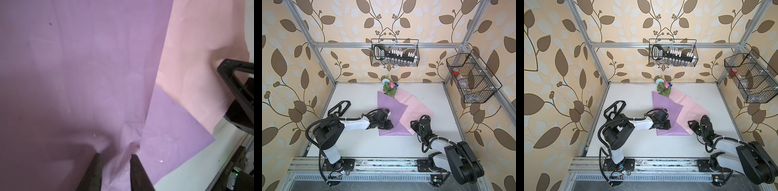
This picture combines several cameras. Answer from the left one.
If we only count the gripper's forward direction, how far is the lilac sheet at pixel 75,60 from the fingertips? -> ~0.8 inches
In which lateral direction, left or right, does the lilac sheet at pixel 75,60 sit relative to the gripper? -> left
